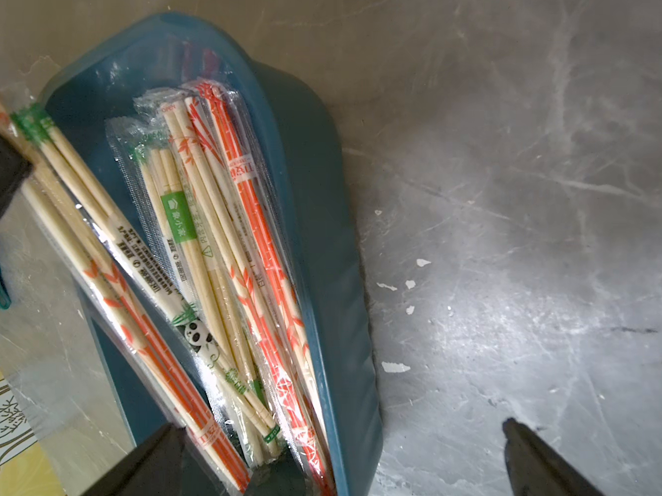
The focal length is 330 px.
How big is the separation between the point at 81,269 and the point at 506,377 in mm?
190

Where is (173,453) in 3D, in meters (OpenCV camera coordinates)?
(-0.046, 0.055, 0.096)

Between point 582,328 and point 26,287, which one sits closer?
point 582,328

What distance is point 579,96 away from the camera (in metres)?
0.119

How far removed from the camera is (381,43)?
0.145m

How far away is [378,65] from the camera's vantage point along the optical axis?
5.82 inches

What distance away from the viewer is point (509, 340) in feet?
0.501

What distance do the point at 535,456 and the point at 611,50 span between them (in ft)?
0.402

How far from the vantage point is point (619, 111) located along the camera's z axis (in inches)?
4.56

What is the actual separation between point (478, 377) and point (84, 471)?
604mm

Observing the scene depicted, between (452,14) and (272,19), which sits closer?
(452,14)

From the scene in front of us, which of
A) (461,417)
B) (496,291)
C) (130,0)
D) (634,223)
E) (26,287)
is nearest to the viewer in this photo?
(634,223)

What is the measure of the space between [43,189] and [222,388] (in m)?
0.133

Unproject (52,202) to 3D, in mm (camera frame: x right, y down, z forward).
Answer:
(-99, -15, 119)

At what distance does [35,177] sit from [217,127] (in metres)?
0.075

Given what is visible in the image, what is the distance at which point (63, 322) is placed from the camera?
383mm

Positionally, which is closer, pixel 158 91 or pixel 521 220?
pixel 521 220

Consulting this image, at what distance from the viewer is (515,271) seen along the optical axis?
0.144 meters

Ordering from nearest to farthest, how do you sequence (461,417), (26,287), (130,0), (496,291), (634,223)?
(634,223) < (496,291) < (461,417) < (130,0) < (26,287)

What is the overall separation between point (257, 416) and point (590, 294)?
18.5 centimetres

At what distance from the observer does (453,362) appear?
16.8cm

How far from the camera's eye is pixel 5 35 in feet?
0.925

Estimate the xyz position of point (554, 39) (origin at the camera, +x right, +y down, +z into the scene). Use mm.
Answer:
(79, -69, 119)
